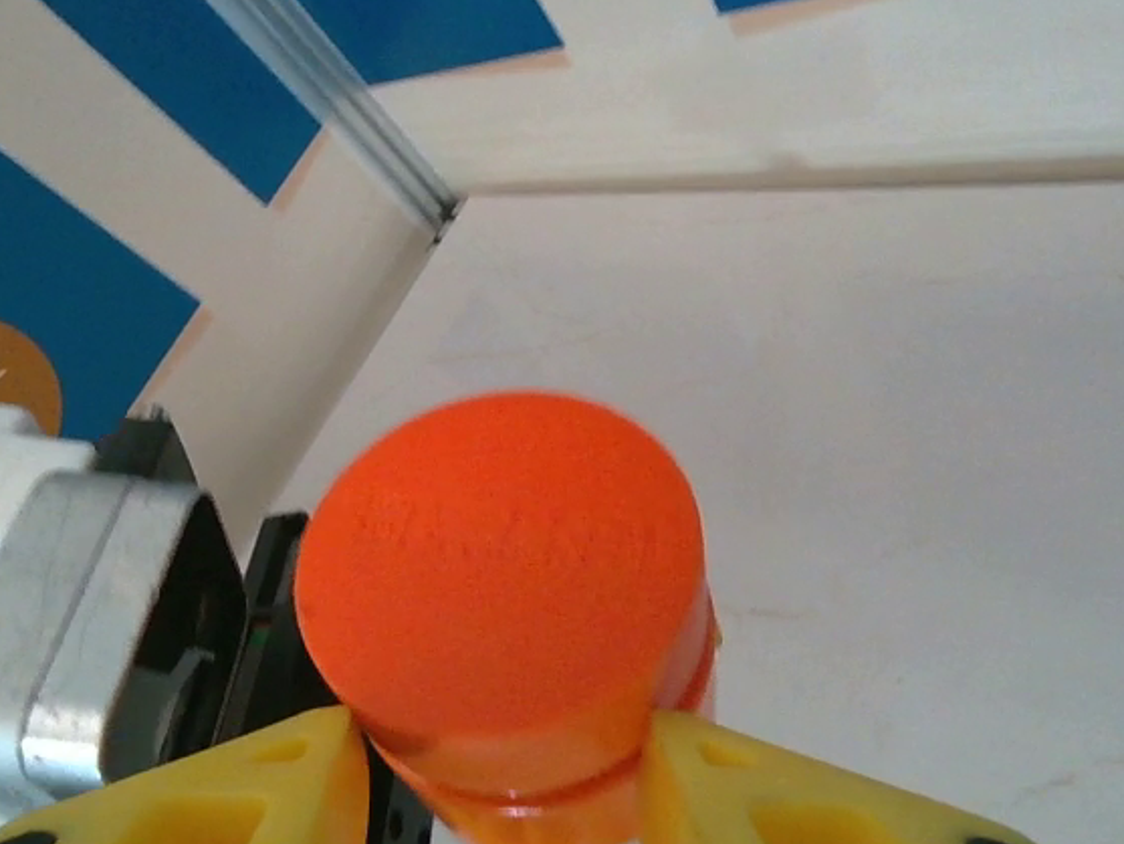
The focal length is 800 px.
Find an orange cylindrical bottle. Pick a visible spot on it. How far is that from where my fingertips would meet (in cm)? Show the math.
Where the fingertips would meet: at (505, 750), depth ≈ 9.4 cm
Orange cylindrical bottle: at (505, 608), depth ≈ 8.8 cm
Forward = object depth − fingertip depth = 8.8 − 9.4 = -0.6 cm
Right of the fingertips ≈ 0.0 cm
Down from the fingertips ≈ -1.8 cm
Straight-line distance = √(forward² + right² + down²) = √((-0.6)² + 0.0² + (-1.8)²) = 1.9 cm
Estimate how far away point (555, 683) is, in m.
0.081
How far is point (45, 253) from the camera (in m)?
0.615
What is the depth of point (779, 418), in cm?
46.3
